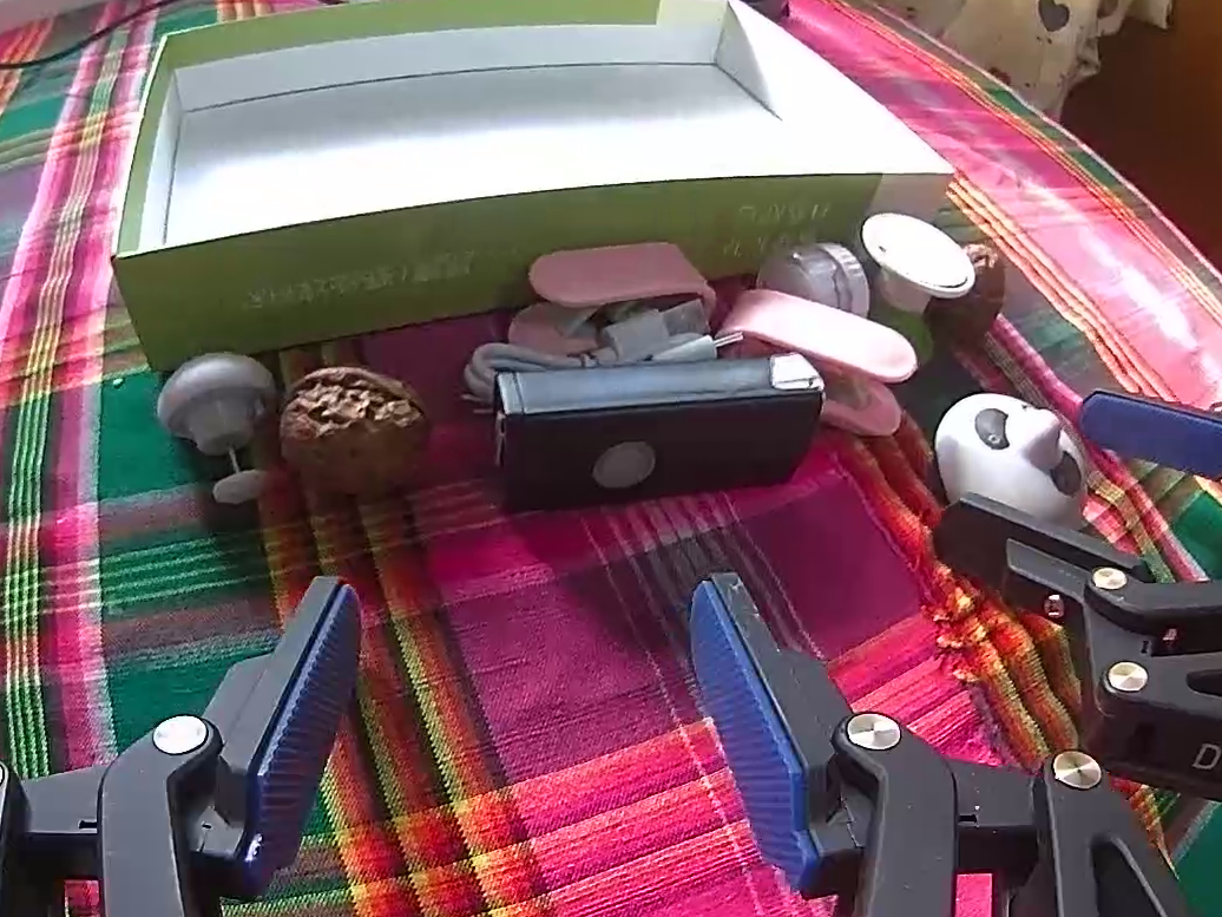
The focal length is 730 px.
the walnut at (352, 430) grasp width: 0.03 m.
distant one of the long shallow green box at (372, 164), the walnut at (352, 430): The long shallow green box.
